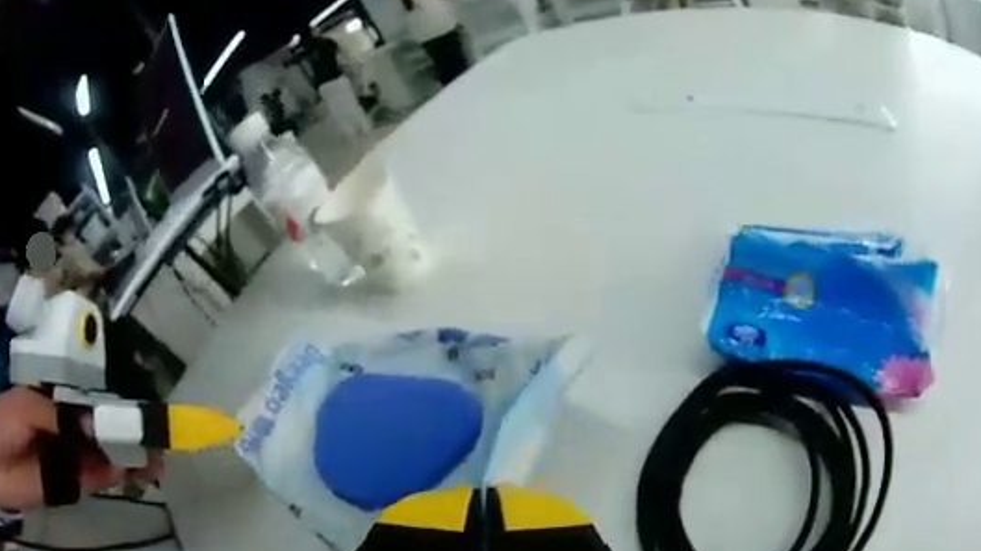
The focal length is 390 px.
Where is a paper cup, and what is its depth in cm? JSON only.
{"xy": [364, 214], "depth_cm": 25.6}
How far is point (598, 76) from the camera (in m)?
0.46
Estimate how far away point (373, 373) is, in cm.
21.2
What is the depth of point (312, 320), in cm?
34.4
